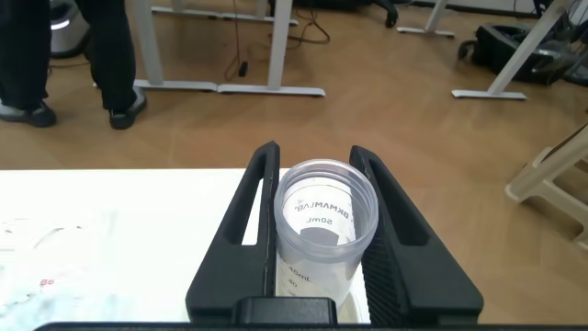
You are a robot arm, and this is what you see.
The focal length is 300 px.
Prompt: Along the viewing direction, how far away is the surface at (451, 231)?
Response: 1.19 m

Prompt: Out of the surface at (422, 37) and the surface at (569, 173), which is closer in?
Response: The surface at (569, 173)

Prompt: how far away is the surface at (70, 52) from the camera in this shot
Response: 1.60 m

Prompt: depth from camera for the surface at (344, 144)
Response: 1.45 m

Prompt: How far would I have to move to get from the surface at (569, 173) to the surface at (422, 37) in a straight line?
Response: 1.56 m

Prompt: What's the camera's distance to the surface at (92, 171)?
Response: 0.29 m

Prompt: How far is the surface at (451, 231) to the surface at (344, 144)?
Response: 0.59 m

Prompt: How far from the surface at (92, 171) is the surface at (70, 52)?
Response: 1.77 m

